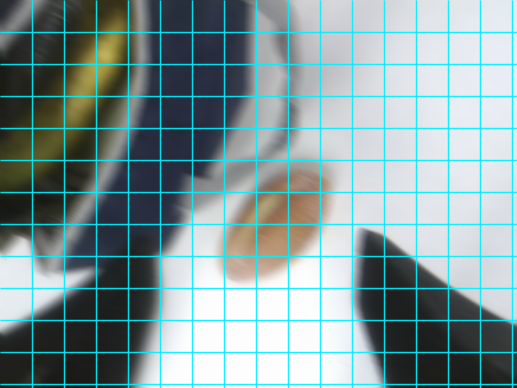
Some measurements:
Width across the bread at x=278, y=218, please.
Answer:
Approximately 5.8 cm.
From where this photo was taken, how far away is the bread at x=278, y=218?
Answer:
It's roughly 30.6 cm from the lens.
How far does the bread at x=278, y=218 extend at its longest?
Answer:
Best guess, 11.7 cm.
